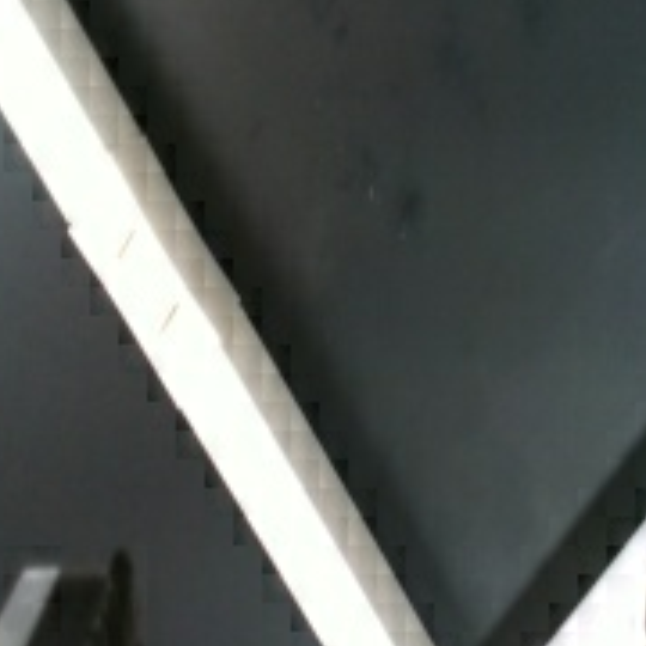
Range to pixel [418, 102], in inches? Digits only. 8.4
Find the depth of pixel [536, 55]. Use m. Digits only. 0.205
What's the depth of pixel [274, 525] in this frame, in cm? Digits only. 21.3
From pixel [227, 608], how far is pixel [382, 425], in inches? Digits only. 3.3
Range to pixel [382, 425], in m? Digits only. 0.236
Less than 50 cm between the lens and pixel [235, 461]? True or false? true
